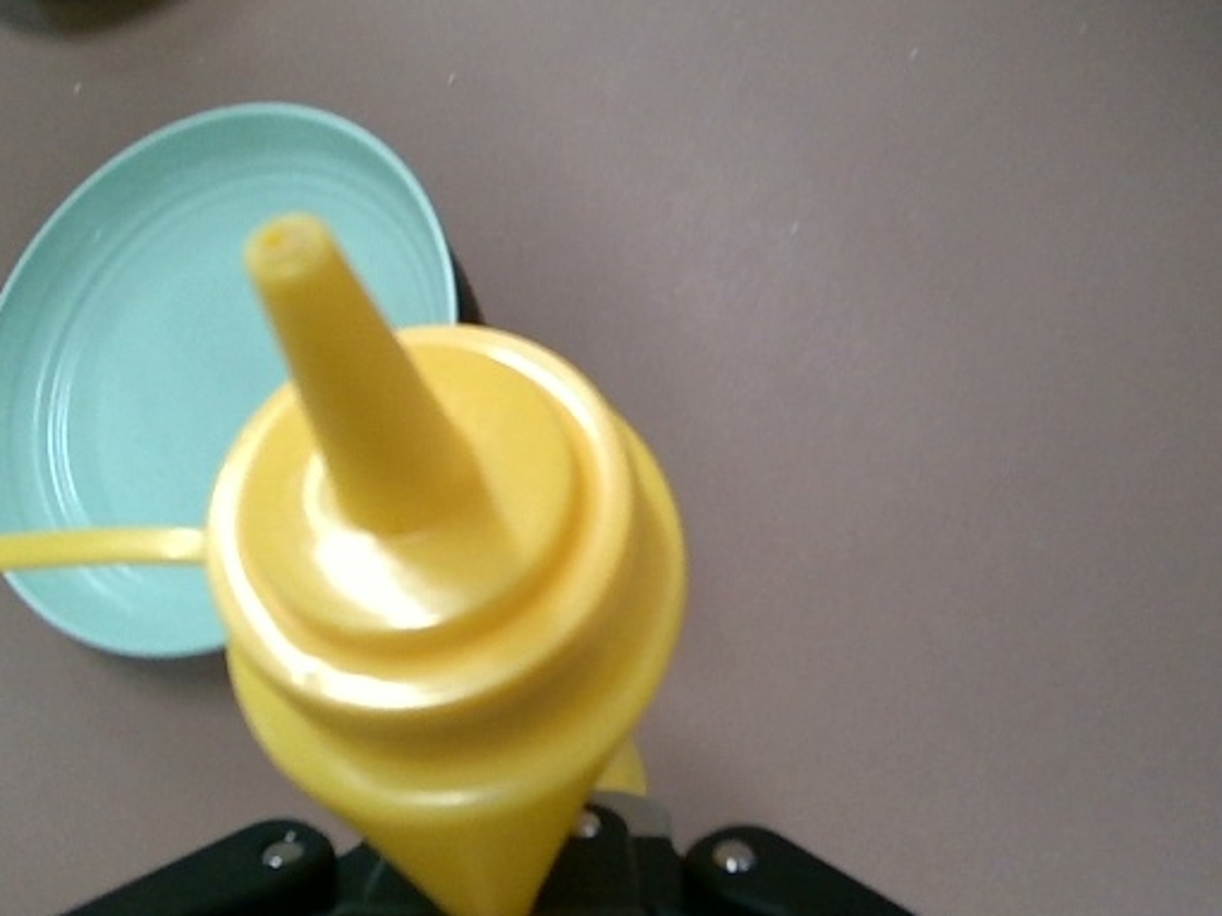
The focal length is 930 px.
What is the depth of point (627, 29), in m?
0.338
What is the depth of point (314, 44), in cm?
37.9
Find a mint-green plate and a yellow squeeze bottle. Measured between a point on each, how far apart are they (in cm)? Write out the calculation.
Mint-green plate: pixel (127, 357), depth ≈ 35.4 cm
Yellow squeeze bottle: pixel (445, 536), depth ≈ 7.5 cm
Difference in the image plane ≈ 17.3 cm
Depth difference = 35.4 - 7.5 = 27.9 cm
Straight-line distance = √(difference in the image plane² + depth difference²) = √(17.3² + 27.9²) = 32.8 cm
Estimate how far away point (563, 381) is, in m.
0.087
